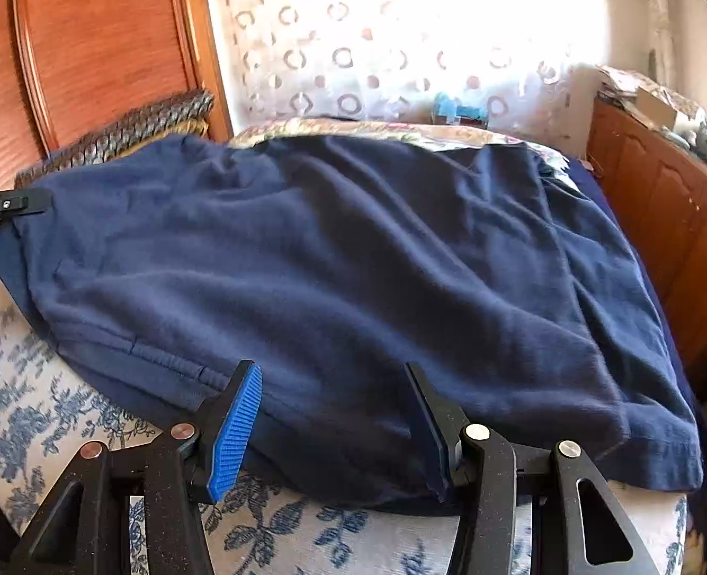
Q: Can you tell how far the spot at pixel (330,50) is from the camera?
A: approximately 1.664 metres
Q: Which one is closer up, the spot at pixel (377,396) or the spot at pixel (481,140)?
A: the spot at pixel (377,396)
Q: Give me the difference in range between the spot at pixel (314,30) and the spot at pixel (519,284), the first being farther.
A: approximately 1.425 metres
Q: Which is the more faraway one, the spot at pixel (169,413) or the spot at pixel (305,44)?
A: the spot at pixel (305,44)
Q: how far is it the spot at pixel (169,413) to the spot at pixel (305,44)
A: approximately 2.219 metres
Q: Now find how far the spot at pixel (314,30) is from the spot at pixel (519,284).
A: approximately 2.154 metres
